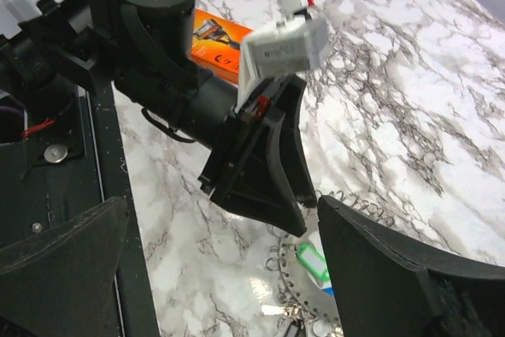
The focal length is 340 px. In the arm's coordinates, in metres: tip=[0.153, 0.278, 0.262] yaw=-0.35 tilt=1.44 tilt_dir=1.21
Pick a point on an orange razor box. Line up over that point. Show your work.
Orange razor box: at (217, 38)
Where the gripper would land: (220, 304)
Offset right in the picture ≈ -0.009 m
Offset up in the picture ≈ 0.394 m
Picture right, in the arm's axes = (cos(yaw), sin(yaw)) = (cos(-0.35), sin(-0.35)) = (0.939, -0.343)
Picture up, in the arm's axes = (-sin(yaw), cos(yaw)) = (0.343, 0.939)
Move = offset right * picture right + offset up * picture up = -0.009 * (0.939, -0.343) + 0.394 * (0.343, 0.939) = (0.127, 0.373) m
Target = tip + move = (0.153, 0.278) + (0.127, 0.373) = (0.280, 0.651) m
Length of the move = sqrt(0.127^2 + 0.373^2) = 0.394 m
Already lined up (within 0.02 m)? 0.394 >= 0.02, so no
